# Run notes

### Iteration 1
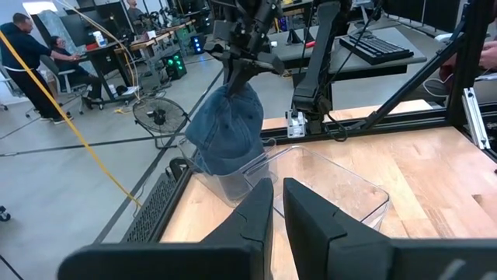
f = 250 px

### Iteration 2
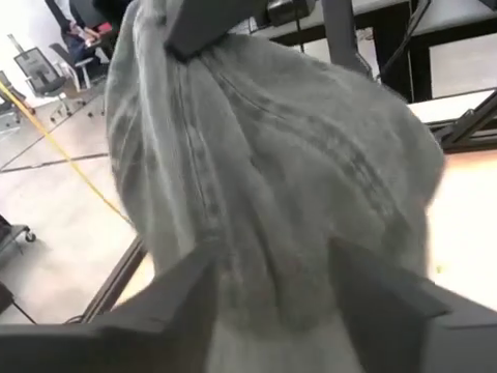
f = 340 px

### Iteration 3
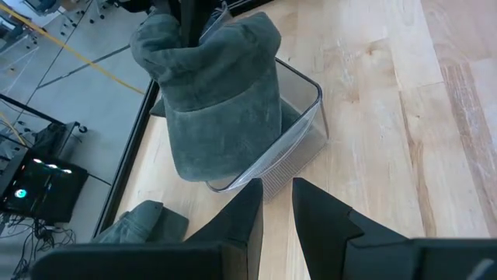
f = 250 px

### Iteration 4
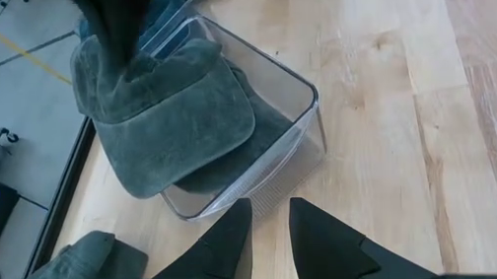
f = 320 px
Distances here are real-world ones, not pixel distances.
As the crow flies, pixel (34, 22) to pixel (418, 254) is 4.62 m.
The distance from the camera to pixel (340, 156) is 0.33 m.
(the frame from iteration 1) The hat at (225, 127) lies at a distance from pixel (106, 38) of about 4.77 m.
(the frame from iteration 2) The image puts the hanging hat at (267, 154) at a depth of 0.11 m.
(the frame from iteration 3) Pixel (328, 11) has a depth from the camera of 0.45 m.
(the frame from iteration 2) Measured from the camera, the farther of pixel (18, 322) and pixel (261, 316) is pixel (18, 322).
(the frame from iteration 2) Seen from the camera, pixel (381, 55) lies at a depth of 0.87 m.
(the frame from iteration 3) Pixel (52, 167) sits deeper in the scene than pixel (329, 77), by 1.68 m.
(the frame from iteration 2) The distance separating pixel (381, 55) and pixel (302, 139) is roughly 0.89 m.
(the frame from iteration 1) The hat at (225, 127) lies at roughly 0.52 m from the camera.
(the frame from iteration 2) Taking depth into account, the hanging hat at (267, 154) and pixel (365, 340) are 0.06 m apart.
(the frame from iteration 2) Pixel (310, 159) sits 0.11 m from the camera.
